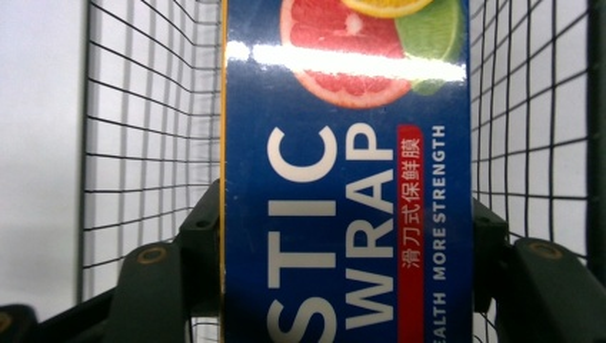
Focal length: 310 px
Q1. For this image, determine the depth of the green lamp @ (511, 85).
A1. There isn't a green lamp in this view.

Q2. Point to a plastic wrap box, then give the depth in cm.
A2. (346, 215), 5.7 centimetres

